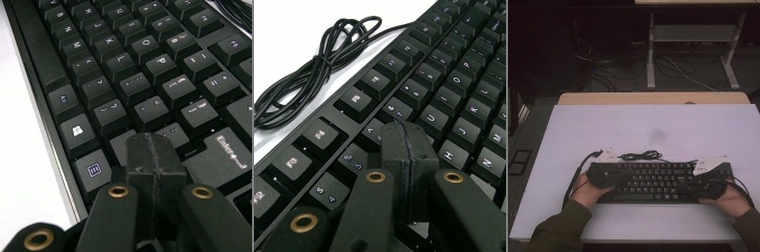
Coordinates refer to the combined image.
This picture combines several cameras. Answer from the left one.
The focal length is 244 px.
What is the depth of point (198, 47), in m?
0.142
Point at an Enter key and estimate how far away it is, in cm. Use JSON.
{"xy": [225, 153], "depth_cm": 10.7}
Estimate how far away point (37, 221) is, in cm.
11.9
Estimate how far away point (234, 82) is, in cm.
12.4
